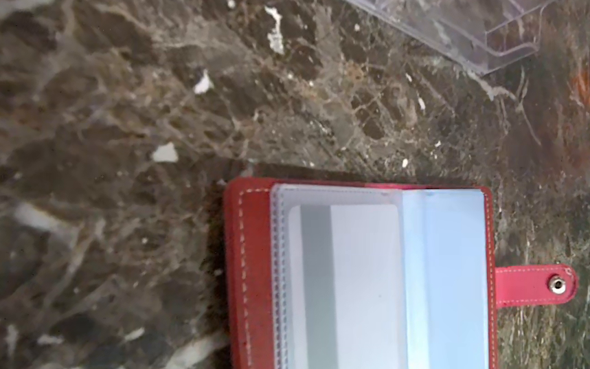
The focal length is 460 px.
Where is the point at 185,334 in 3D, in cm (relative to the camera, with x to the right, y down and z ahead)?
(-2.6, 3.5, 12.1)

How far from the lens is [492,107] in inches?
9.82

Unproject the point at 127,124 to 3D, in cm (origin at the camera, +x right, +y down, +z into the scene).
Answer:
(-3.5, -1.2, 11.7)

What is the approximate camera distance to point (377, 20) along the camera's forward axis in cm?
18.3

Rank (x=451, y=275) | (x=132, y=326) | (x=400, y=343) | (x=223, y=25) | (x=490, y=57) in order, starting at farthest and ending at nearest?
(x=490, y=57)
(x=451, y=275)
(x=400, y=343)
(x=223, y=25)
(x=132, y=326)

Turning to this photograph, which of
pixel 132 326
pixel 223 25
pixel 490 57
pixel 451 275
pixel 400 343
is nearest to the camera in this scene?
pixel 132 326

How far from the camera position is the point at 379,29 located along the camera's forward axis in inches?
7.22

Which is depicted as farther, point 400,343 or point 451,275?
point 451,275

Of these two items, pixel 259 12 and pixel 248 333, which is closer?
pixel 248 333

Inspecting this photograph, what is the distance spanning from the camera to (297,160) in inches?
5.89

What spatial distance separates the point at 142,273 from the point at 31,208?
2.4 centimetres

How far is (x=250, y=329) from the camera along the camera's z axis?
0.123 meters

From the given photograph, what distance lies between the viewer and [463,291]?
0.645 feet

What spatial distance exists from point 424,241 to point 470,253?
0.041 metres

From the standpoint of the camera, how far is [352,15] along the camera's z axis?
0.174m

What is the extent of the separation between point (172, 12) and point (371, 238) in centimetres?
8.2

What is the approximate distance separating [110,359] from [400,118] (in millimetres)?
130

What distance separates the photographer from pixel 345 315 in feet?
0.474

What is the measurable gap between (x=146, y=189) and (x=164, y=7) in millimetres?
41

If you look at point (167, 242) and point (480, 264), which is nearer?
point (167, 242)

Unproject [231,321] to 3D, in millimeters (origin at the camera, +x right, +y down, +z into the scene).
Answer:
(-15, 33, 122)

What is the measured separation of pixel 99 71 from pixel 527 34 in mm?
278

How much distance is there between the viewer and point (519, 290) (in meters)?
0.233
